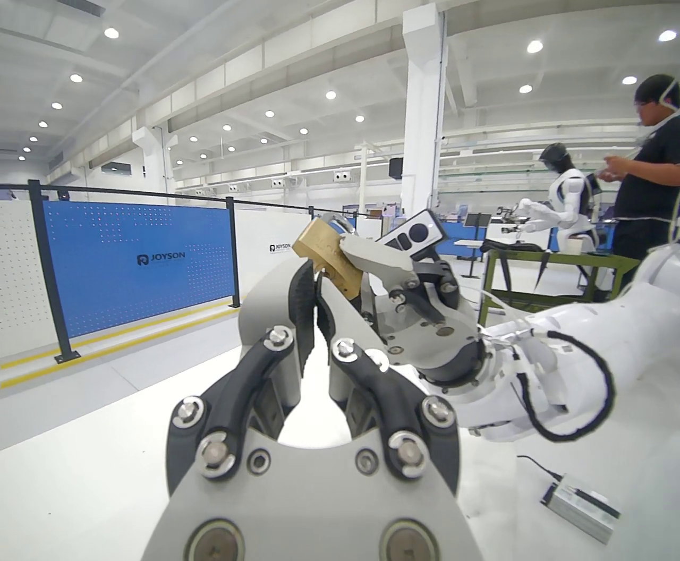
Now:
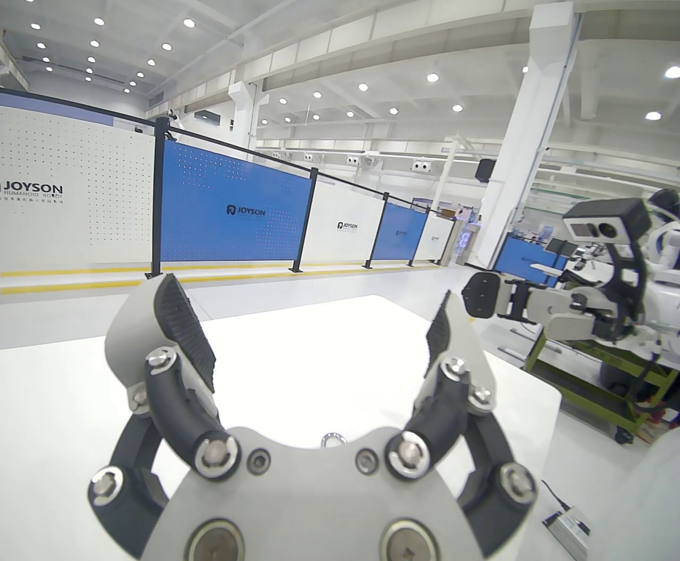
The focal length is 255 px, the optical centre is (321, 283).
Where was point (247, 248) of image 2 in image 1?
[175, 296]
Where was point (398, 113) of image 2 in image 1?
[308, 133]
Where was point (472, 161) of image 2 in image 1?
[383, 162]
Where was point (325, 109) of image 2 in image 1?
[238, 140]
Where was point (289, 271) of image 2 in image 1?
[230, 308]
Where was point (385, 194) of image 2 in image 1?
[310, 208]
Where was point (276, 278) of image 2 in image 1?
[217, 319]
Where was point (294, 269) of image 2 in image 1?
[235, 304]
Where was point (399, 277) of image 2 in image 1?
hidden
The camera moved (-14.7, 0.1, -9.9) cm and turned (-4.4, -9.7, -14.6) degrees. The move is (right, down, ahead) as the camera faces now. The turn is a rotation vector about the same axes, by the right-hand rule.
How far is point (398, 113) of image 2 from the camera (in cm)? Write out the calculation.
In image 1: (308, 133)
Lens distortion: small
With the camera's turn undone = (308, 133) rotated by (4.4, 9.7, 14.6) degrees = (395, 110)
Shift in x = 395 - 398 = -3 px, too small to triangulate
Depth ≈ 652.1 cm
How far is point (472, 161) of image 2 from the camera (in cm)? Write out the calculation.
In image 1: (383, 162)
Lens distortion: small
With the camera's turn undone = (383, 162) rotated by (4.4, 9.7, 14.6) degrees = (470, 155)
Shift in y = 155 - 161 = -6 px, too small to triangulate
Depth ≈ 585.8 cm
